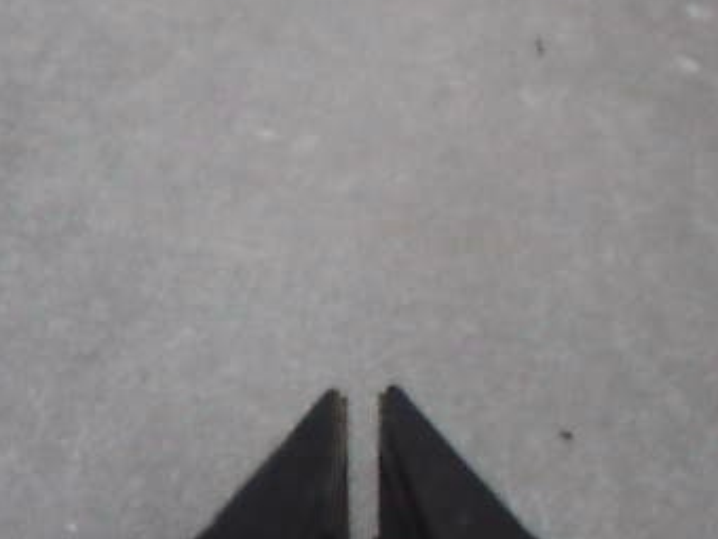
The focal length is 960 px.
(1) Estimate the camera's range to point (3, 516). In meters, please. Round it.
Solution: 0.24 meters
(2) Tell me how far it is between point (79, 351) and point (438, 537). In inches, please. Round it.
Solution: 8 inches
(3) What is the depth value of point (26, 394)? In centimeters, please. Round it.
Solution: 26 centimeters
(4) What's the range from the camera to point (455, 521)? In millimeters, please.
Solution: 91 millimeters
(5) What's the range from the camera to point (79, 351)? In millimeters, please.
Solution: 278 millimeters
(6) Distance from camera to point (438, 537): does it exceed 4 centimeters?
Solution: Yes
